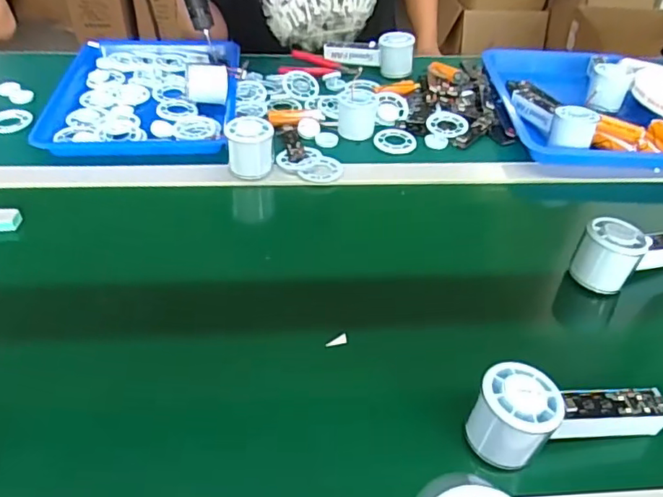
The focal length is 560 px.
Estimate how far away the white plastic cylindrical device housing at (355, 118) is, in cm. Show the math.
Opposite edges: (357, 89), (357, 141)
True span ≈ 7.2 cm
Span in pixels = 141 - 89 = 52 px
Depth = focal length × true span / span in pixels = 560 × 7.2 / 52 = 77.5 cm
